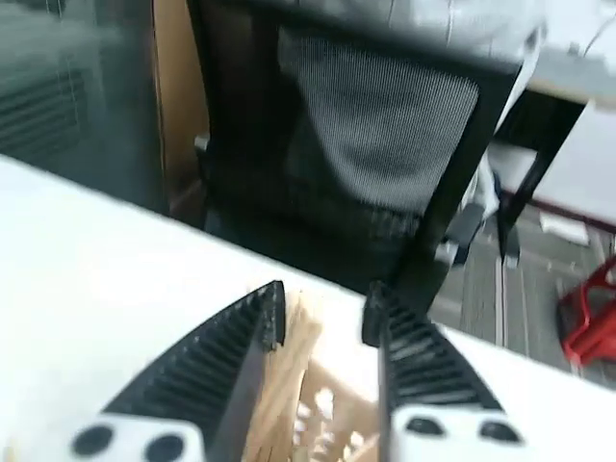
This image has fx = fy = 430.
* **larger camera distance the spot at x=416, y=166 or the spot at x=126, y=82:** The spot at x=126, y=82.
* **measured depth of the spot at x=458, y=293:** 1561 mm.
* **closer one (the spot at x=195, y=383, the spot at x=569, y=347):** The spot at x=195, y=383.
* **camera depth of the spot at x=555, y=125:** 1679 mm.
